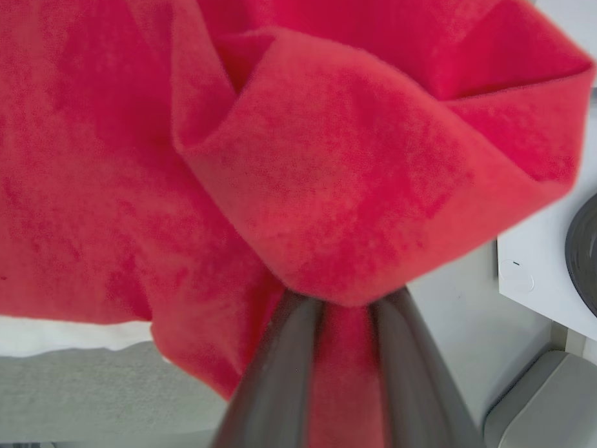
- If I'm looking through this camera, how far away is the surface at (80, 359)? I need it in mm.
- Roughly 154 millimetres from the viewpoint.
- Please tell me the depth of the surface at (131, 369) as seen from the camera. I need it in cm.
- Maybe 16.6 centimetres.
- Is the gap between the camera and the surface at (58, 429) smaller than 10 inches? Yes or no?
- Yes
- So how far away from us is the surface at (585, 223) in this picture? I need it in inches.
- I'd say 25.8 inches.
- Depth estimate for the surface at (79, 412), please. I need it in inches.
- Depth: 6.4 inches.
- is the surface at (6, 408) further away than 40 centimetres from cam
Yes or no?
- No
